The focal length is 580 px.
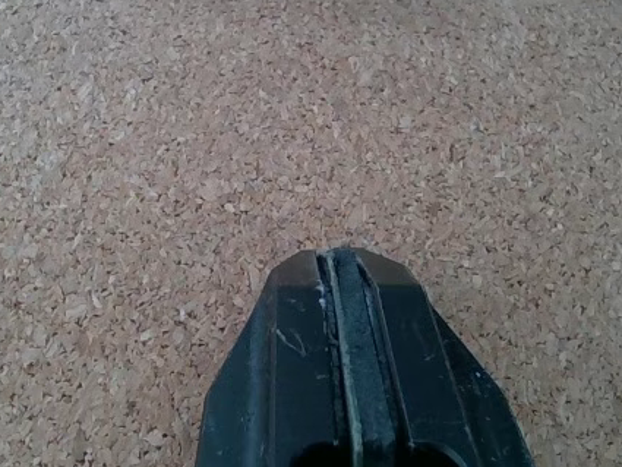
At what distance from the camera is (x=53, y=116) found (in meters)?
0.12

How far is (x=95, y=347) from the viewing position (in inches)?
3.94

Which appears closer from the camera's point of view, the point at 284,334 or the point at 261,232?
the point at 284,334

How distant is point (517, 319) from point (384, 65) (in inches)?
2.46

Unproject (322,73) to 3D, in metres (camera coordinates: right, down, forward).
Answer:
(0.002, -0.036, 0.129)

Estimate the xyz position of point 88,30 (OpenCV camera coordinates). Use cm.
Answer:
(-5.3, -4.8, 13.3)

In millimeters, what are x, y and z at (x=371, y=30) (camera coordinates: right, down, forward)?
(14, -48, 135)

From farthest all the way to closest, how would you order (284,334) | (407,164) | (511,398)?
(407,164), (511,398), (284,334)

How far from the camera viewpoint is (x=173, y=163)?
117 mm

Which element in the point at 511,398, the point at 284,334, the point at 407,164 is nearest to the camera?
the point at 284,334

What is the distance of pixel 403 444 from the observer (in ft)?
0.20

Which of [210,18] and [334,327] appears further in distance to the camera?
[210,18]

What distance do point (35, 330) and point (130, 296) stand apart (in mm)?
18

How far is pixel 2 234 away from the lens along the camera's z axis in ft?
0.36

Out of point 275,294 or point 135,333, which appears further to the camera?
point 135,333

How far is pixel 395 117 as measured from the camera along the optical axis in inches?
4.89

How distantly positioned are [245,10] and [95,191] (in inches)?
2.25

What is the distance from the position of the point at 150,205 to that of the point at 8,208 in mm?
29

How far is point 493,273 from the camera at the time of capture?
10.9 cm

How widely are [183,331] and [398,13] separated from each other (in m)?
0.09

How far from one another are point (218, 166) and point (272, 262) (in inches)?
0.96

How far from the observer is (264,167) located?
0.12 m

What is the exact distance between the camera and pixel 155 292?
4.13 inches
